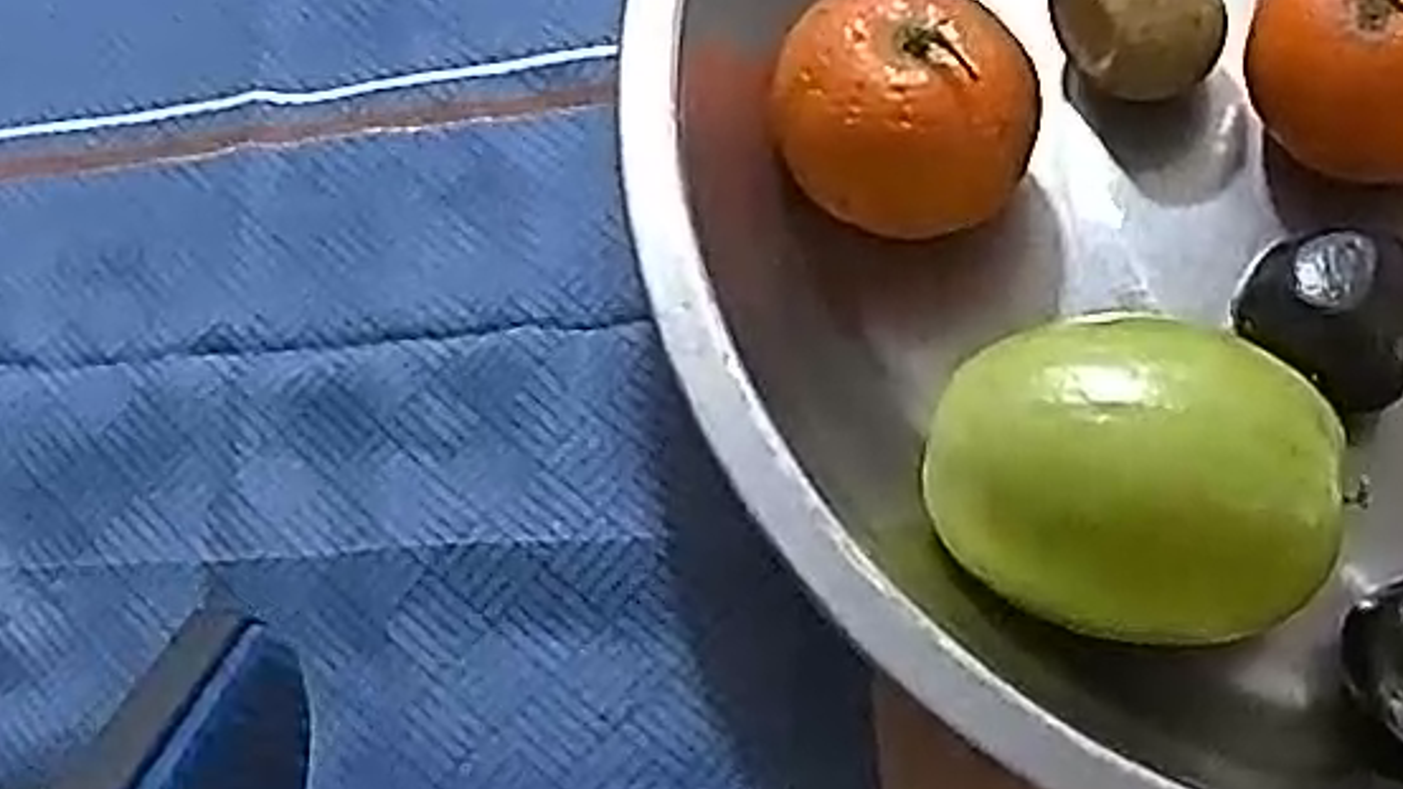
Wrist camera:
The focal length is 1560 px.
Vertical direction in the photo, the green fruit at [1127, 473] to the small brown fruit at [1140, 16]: up.
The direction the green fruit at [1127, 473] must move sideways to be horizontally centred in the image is left.
